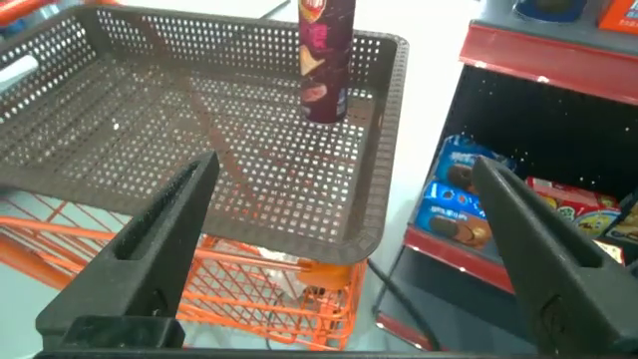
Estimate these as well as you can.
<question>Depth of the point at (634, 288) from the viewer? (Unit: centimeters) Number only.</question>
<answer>7.4</answer>
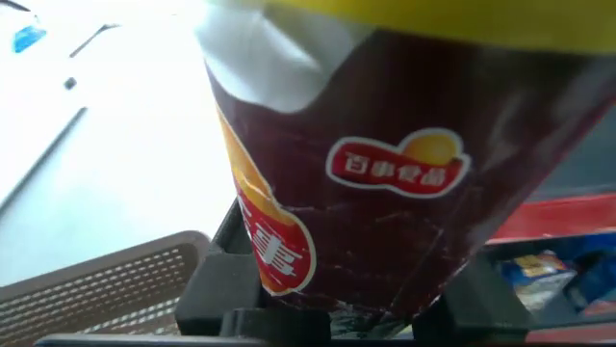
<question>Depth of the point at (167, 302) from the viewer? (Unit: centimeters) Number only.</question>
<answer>41.2</answer>
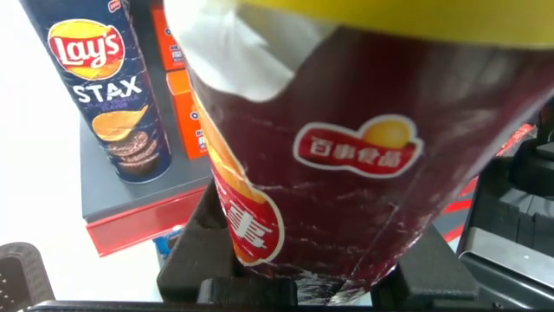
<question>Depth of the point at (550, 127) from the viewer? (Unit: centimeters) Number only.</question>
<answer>38.4</answer>
